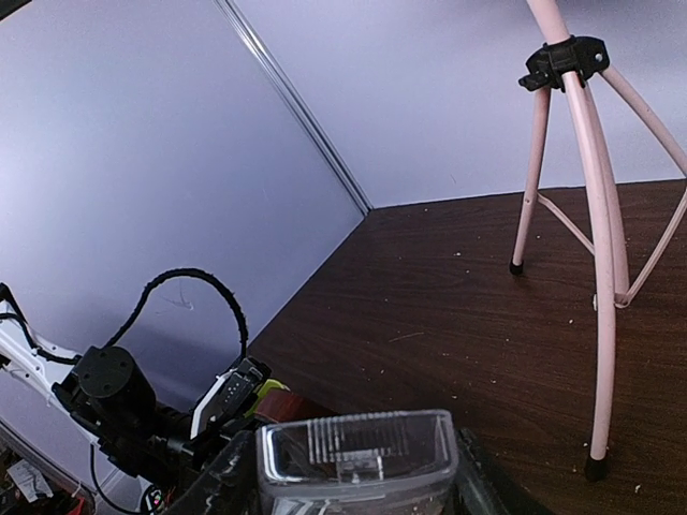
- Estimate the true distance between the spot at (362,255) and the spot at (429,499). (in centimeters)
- around 71.3 centimeters
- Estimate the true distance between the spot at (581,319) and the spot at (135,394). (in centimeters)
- around 46.0 centimeters
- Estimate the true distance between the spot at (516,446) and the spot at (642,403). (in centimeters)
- around 12.7 centimeters
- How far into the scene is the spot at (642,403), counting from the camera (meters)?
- around 0.236 meters
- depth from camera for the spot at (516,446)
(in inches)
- around 11.3 inches
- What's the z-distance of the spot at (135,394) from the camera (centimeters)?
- around 26.4 centimeters
